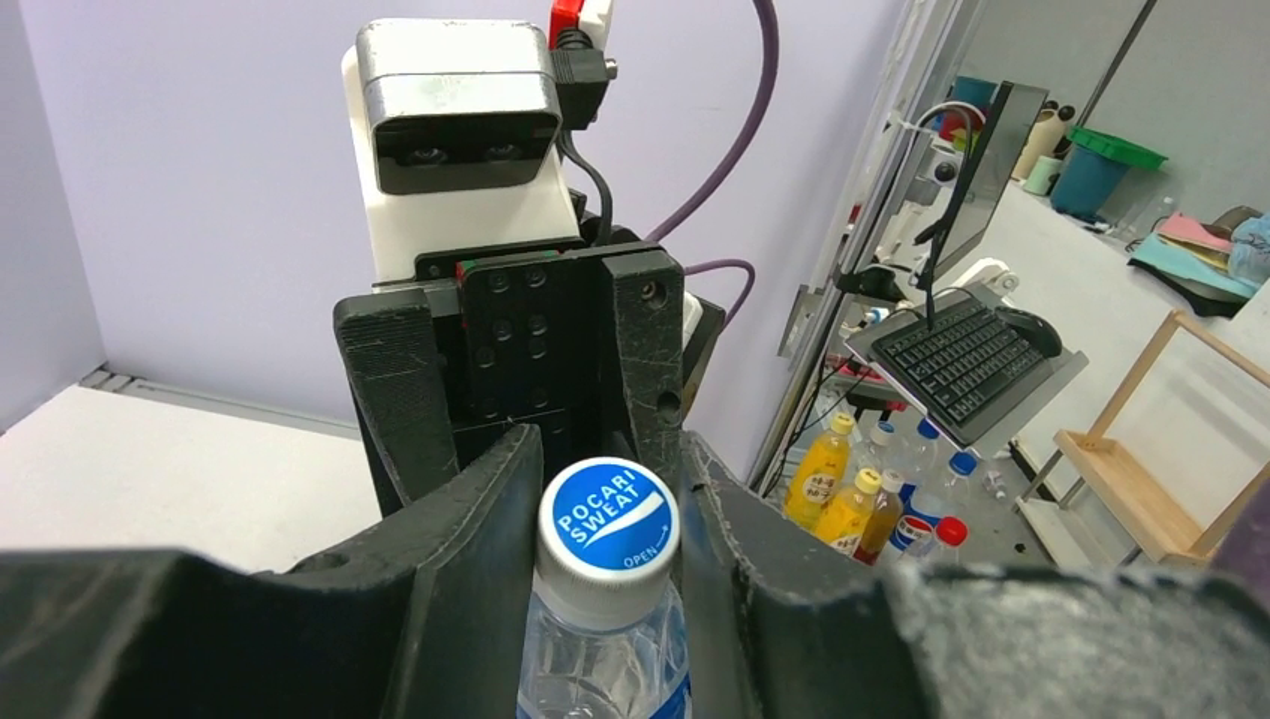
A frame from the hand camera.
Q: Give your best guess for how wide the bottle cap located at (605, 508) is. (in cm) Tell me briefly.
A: The physical width of the bottle cap located at (605, 508) comes out to 2.7 cm.
